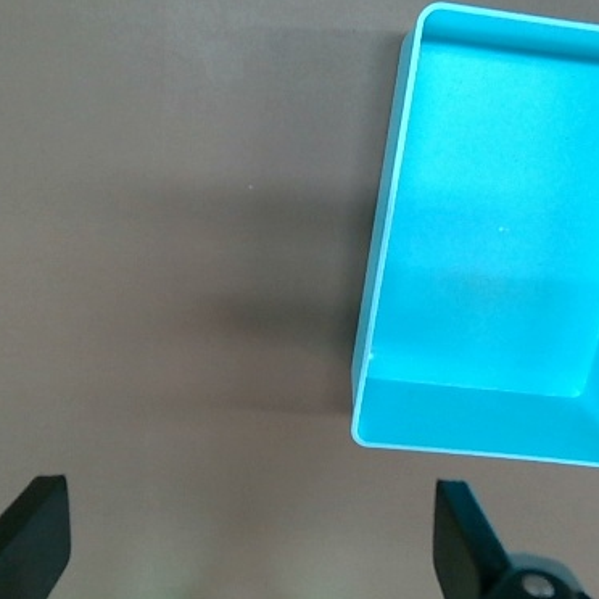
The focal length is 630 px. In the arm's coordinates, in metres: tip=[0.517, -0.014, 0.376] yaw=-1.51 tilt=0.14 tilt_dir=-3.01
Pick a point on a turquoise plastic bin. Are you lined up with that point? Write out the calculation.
Turquoise plastic bin: at (564, 161)
Going straight down, the gripper lands at: (276, 225)
Gap right in the picture: about 0.241 m
Gap up in the picture: about 0.052 m
Picture right, in the arm's axes = (cos(yaw), sin(yaw)) = (cos(-1.51), sin(-1.51)) = (0.061, -0.998)
Picture up, in the arm's axes = (-sin(yaw), cos(yaw)) = (0.998, 0.061)
Move = gap right * picture right + gap up * picture up = 0.241 * (0.061, -0.998) + 0.052 * (0.998, 0.061) = (0.067, -0.237) m
New position = tip + move = (0.517, -0.014) + (0.067, -0.237) = (0.584, -0.251) m
Distance to move = sqrt(0.067^2 + (-0.237)^2) = 0.246 m
Lined up (within 0.02 m)? 0.246 >= 0.02, so no
